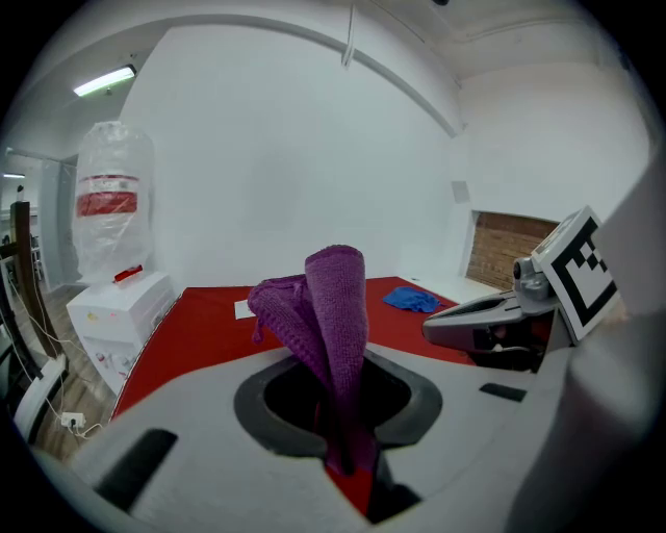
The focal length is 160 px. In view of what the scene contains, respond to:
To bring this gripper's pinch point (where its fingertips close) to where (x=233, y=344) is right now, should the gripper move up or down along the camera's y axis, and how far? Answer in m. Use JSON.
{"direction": "down", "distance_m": 0.143}

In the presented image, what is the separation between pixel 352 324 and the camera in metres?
0.07

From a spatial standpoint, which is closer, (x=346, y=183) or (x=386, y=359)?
(x=386, y=359)

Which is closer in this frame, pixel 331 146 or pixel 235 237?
pixel 235 237

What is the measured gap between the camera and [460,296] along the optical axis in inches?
32.80

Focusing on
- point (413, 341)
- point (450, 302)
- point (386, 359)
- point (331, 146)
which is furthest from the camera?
point (450, 302)

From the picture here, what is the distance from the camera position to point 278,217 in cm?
63.8

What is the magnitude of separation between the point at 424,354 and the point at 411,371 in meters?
0.42

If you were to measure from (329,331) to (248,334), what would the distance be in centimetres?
40.8

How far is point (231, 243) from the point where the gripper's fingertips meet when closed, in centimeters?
65.2

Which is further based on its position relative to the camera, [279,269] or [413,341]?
[279,269]

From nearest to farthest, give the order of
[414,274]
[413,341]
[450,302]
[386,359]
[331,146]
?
[386,359] < [413,341] < [331,146] < [450,302] < [414,274]

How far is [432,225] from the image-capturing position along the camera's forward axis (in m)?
1.17

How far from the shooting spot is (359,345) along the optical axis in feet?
0.24

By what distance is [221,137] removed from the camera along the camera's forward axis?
43.8 centimetres

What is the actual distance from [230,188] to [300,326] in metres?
0.68

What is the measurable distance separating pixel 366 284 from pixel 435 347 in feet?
1.68

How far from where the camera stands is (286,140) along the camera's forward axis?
1.835 ft

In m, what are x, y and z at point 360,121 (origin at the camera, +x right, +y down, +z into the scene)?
(0.140, -0.788, 0.675)

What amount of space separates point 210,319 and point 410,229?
120.3 centimetres

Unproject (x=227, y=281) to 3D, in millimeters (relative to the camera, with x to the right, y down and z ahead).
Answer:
(-467, 72, 603)

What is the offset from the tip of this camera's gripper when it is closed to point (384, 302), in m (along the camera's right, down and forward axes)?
(0.213, 0.113, 0.562)

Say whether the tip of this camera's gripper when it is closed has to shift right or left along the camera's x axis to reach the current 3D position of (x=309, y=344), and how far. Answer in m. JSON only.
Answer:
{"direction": "left", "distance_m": 0.021}

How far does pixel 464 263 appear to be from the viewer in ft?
4.58

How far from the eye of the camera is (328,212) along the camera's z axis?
2.424 ft

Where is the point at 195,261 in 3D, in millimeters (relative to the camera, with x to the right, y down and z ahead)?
(-572, -13, 519)

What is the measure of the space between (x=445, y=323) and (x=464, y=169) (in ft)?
5.98
